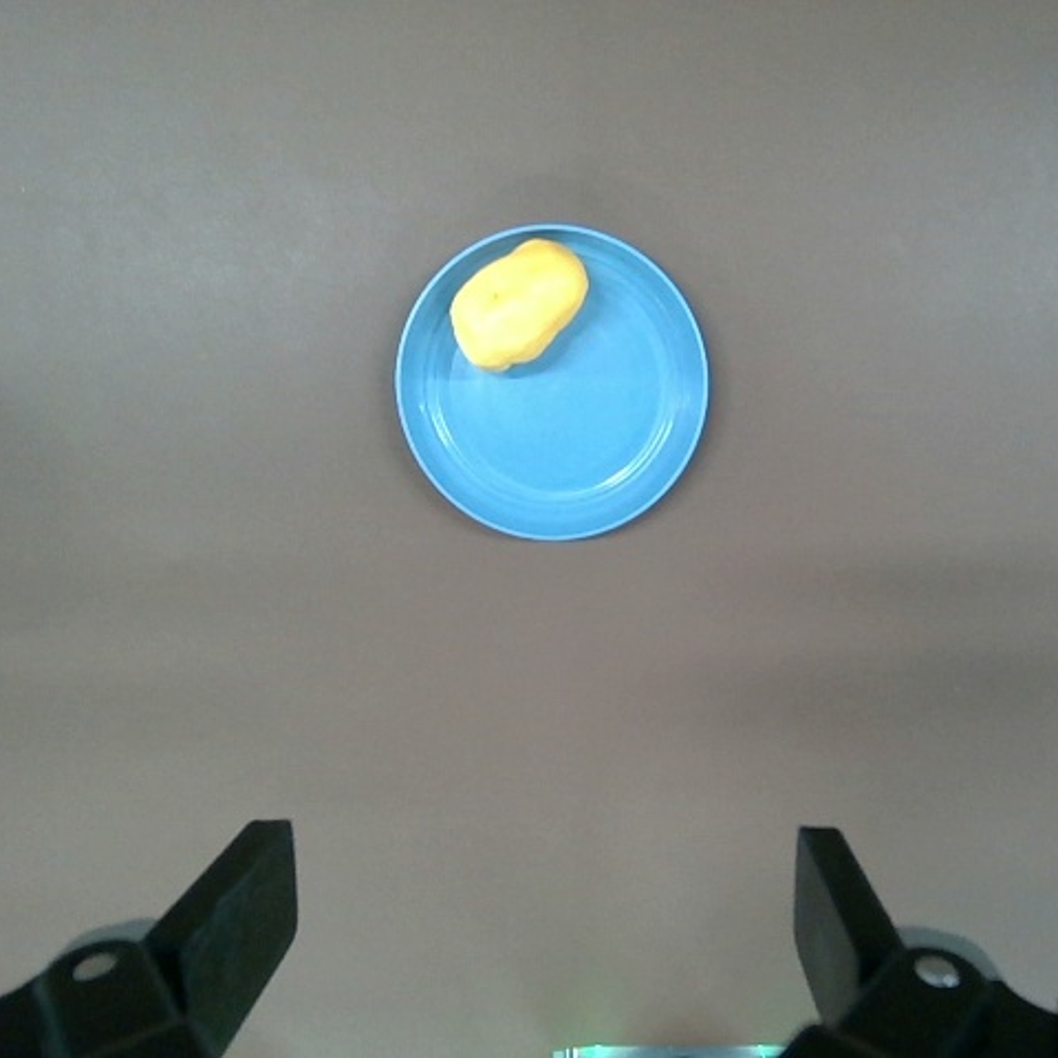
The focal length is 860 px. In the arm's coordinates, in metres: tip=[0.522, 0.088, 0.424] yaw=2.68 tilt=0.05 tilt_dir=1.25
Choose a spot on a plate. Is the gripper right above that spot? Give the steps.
Plate: pixel (563, 446)
Going straight down, the gripper lands at: (582, 518)
Gap right in the image ≈ -0.012 m
Gap up in the image ≈ 0.047 m
Image right, in the arm's axes = (cos(yaw), sin(yaw)) = (cos(2.68), sin(2.68)) = (-0.895, 0.445)
Image up, in the arm's axes = (-sin(yaw), cos(yaw)) = (-0.445, -0.895)
Move = gap right × image right + gap up × image up = -0.012 × (-0.895, 0.445) + 0.047 × (-0.445, -0.895) = (-0.010, -0.047) m
Goal = tip + move = (0.522, 0.088) + (-0.010, -0.047) = (0.512, 0.041) m
Distance to move = √((-0.010)² + (-0.047)²) = 0.048 m
Lined up (within 0.02 m)? 0.048 ≥ 0.02, so no
